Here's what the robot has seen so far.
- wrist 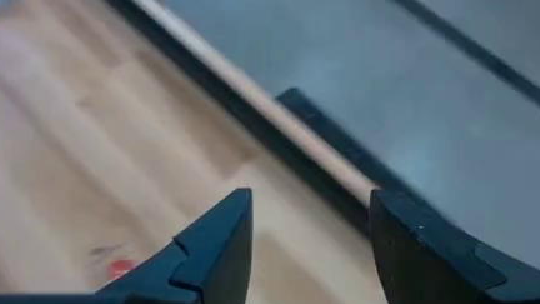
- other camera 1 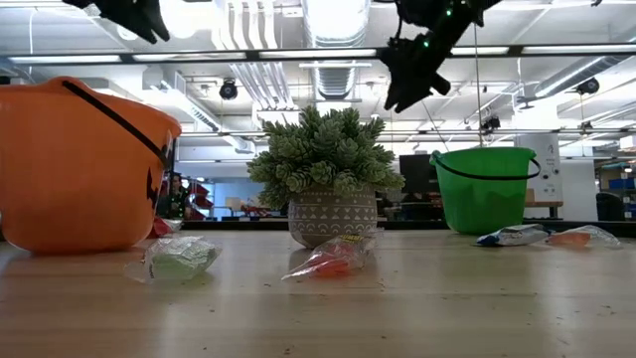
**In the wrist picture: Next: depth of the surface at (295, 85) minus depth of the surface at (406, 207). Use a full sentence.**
From the viewpoint, the surface at (295, 85) is farther than the surface at (406, 207) by approximately 4.3 feet.

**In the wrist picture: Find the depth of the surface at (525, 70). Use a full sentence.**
The depth of the surface at (525, 70) is 4.8 feet.

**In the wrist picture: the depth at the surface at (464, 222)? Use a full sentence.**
Looking through the camera, the surface at (464, 222) is about 4.0 feet away.

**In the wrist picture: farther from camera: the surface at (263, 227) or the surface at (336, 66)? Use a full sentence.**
Comparing how far the surface at (263, 227) and the surface at (336, 66) are from the camera, the farther is the surface at (336, 66).

